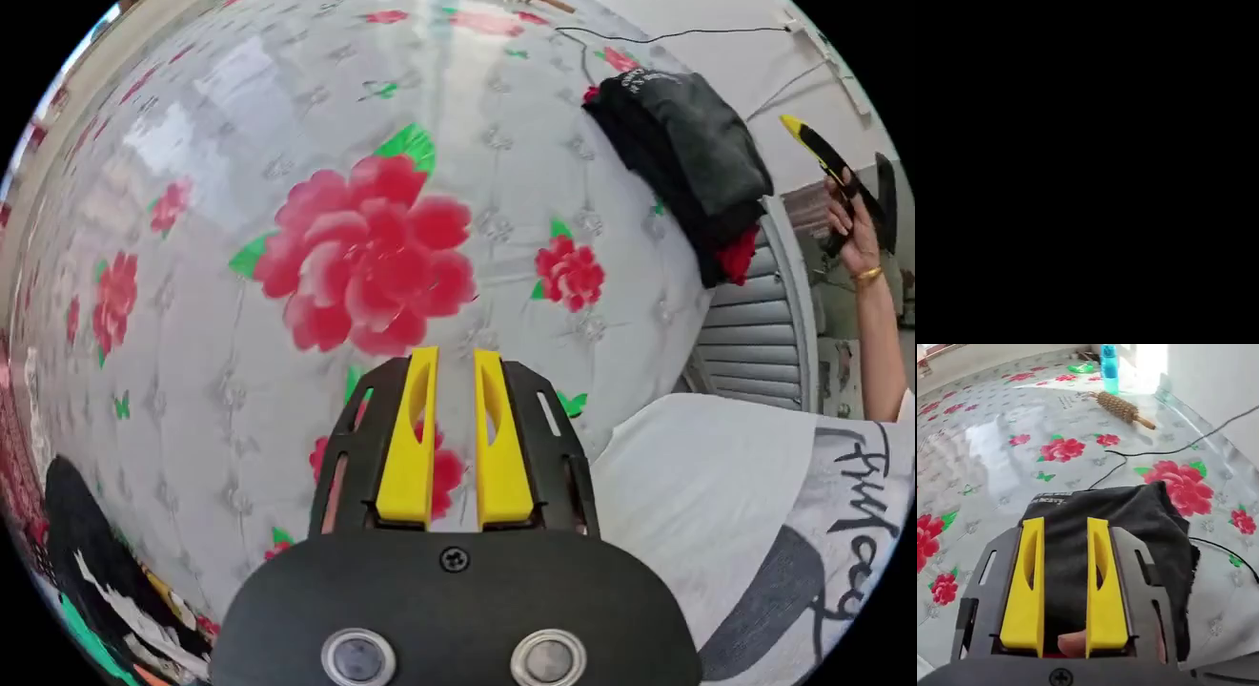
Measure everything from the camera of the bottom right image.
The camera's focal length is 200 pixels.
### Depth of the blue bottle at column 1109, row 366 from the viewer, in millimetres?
Approx. 812 mm

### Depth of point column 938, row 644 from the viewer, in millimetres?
Approx. 323 mm

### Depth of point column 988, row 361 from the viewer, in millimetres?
Approx. 1327 mm

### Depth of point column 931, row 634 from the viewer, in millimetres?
Approx. 334 mm

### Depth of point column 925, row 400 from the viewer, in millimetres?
Approx. 1262 mm

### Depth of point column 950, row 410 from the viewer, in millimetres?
Approx. 1024 mm

